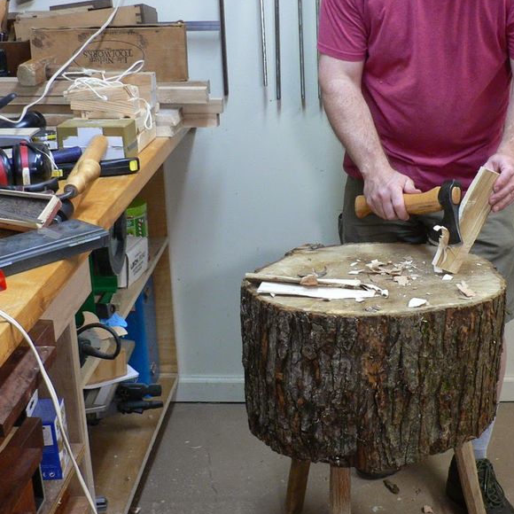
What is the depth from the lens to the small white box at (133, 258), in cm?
220.9
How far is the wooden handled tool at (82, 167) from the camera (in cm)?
148.7
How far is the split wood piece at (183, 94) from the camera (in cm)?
217.6
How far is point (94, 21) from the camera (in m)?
2.211
